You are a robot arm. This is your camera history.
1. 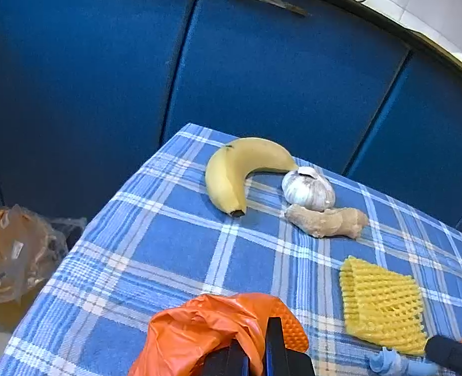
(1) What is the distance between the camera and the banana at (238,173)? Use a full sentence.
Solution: The banana at (238,173) sits 28.2 centimetres from the camera.
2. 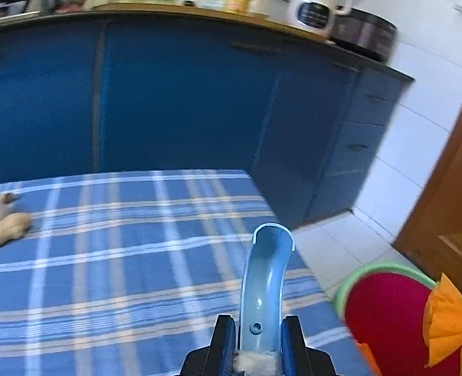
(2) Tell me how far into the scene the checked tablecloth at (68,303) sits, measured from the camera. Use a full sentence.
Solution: The estimated depth of the checked tablecloth at (68,303) from the camera is 24.6 centimetres.
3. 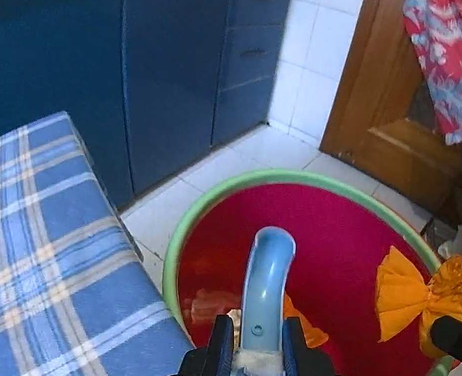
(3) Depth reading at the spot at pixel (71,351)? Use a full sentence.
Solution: The spot at pixel (71,351) appears at a camera distance of 14.2 centimetres.
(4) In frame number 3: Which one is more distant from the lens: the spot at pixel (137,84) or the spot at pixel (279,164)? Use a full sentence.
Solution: As for the spot at pixel (137,84) and the spot at pixel (279,164), the farther away is the spot at pixel (279,164).
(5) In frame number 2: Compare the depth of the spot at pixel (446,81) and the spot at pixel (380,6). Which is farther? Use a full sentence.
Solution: Depth comparison of the spot at pixel (446,81) and the spot at pixel (380,6): the farther is the spot at pixel (380,6).
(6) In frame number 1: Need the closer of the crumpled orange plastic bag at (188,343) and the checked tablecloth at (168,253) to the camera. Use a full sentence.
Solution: Comparing how far the crumpled orange plastic bag at (188,343) and the checked tablecloth at (168,253) are from the camera, the nearer is the crumpled orange plastic bag.
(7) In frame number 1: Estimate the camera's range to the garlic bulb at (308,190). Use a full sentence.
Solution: The camera's distance to the garlic bulb at (308,190) comes out to 29.2 centimetres.
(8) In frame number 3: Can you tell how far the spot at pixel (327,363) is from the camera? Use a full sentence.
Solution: The picture puts the spot at pixel (327,363) at a depth of 8.3 centimetres.
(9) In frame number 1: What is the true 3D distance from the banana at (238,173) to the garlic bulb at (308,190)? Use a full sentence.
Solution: From the banana at (238,173) to the garlic bulb at (308,190) it is 7.0 centimetres.
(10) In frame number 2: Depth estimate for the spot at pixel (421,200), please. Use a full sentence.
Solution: From where the picture was taken, the spot at pixel (421,200) is about 119.6 centimetres away.
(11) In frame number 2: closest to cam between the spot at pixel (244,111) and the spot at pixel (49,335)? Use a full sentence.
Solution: Between the spot at pixel (244,111) and the spot at pixel (49,335), the one that comes first in depth is the spot at pixel (49,335).
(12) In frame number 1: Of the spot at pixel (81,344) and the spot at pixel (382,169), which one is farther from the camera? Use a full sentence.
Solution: Measured from the camera, the farther of the spot at pixel (382,169) and the spot at pixel (81,344) is the spot at pixel (382,169).
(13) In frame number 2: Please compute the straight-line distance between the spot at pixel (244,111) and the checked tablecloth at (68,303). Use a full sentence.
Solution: As the crow flies, the spot at pixel (244,111) to the checked tablecloth at (68,303) is 67.6 centimetres.
